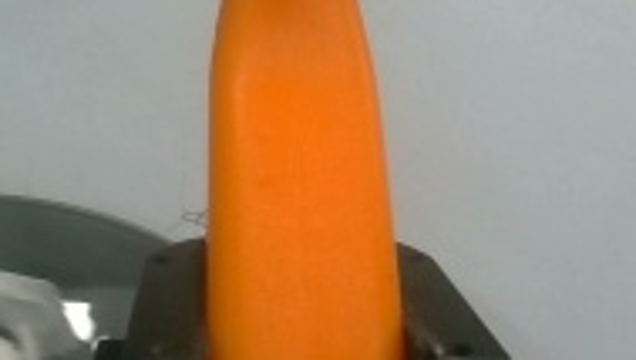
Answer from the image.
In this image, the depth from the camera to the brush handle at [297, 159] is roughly 9.3 cm.
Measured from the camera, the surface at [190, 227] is 24.8 cm away.
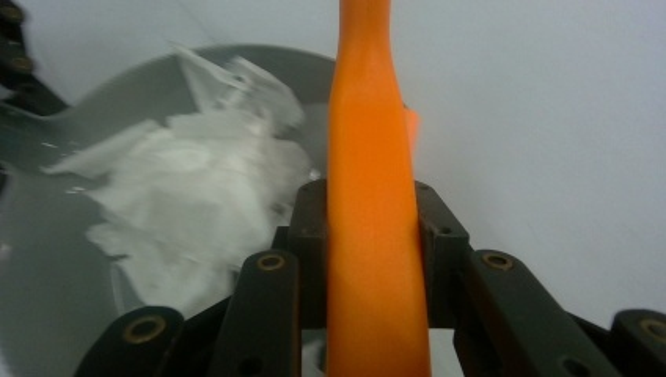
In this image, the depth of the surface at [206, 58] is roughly 16.6 cm.
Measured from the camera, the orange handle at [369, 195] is 8.6 cm away.
